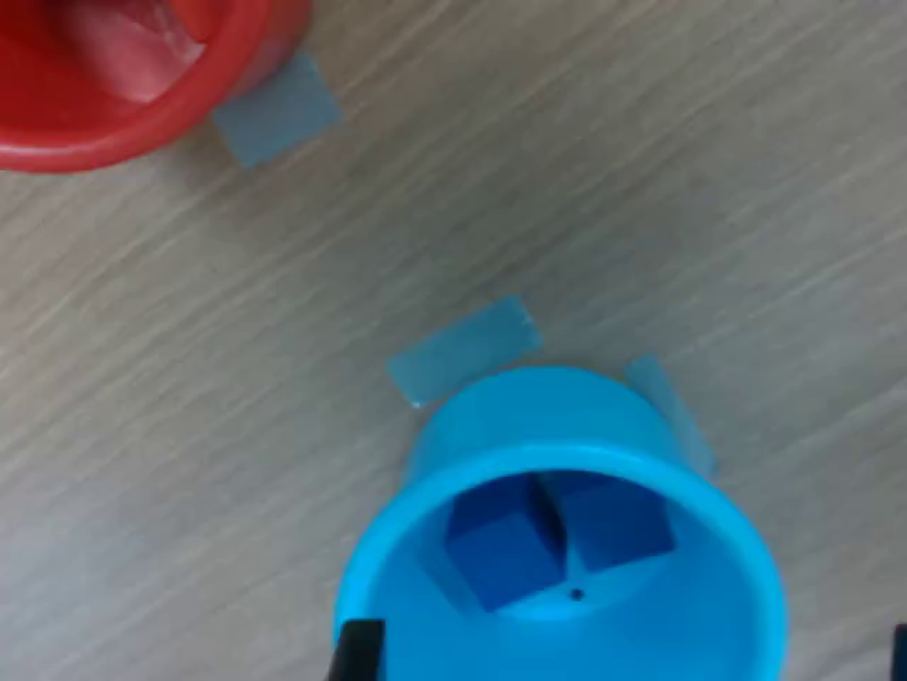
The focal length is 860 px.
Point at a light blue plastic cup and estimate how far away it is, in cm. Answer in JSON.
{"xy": [695, 613], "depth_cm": 22.9}
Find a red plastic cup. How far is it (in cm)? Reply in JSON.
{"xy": [105, 78], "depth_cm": 22.2}
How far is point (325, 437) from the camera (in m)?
0.261
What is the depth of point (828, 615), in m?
0.272
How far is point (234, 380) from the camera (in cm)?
25.7
